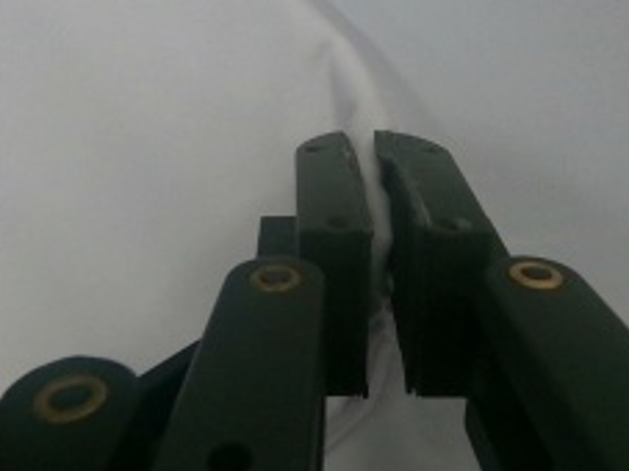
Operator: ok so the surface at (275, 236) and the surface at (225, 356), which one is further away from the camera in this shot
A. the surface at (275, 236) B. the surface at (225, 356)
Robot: A
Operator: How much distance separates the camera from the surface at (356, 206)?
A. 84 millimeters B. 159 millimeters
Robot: A
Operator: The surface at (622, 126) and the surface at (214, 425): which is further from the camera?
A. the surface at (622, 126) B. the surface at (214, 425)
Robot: A
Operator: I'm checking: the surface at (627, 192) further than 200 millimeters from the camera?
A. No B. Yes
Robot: A
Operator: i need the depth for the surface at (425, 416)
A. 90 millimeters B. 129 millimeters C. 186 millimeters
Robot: A
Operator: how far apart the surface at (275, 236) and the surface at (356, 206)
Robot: 13 millimeters
